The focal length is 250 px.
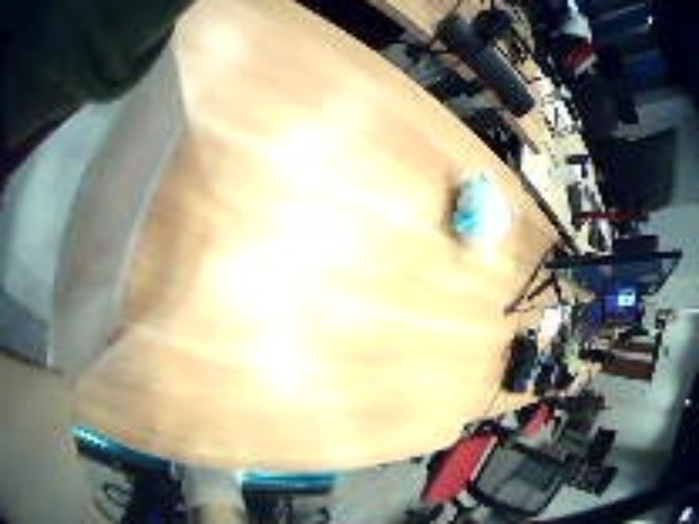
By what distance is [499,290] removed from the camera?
584mm

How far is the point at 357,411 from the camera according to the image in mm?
426

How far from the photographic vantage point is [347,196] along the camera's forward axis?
367mm

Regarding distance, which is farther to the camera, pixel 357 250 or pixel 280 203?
pixel 357 250

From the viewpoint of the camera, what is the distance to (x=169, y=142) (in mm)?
229

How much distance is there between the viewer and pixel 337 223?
364mm

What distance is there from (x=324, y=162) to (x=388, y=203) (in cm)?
12.6

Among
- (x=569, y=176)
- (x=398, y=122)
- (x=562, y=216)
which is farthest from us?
(x=562, y=216)

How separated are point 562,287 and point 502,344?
22.66 inches

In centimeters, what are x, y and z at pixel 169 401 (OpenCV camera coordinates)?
(-24.3, 20.9, 28.5)

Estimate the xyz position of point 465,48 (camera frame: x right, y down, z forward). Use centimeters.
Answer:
(22.6, -38.6, 33.3)

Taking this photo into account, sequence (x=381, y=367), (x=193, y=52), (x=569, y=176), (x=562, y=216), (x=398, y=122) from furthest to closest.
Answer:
(x=562, y=216) > (x=569, y=176) > (x=381, y=367) > (x=398, y=122) > (x=193, y=52)

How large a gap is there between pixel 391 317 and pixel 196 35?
53.8cm

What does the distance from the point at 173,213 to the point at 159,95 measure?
149mm

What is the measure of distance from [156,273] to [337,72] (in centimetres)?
39.7

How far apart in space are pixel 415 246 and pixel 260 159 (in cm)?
29.1

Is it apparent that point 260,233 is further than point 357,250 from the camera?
No

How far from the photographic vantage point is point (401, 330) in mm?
444

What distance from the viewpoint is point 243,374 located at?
1.080ft

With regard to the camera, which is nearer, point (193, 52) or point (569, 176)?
point (193, 52)

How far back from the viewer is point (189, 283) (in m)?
0.284

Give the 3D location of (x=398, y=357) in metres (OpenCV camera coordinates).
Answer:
(0.086, 0.174, 0.450)

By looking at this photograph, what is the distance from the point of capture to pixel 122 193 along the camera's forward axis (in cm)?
16.8
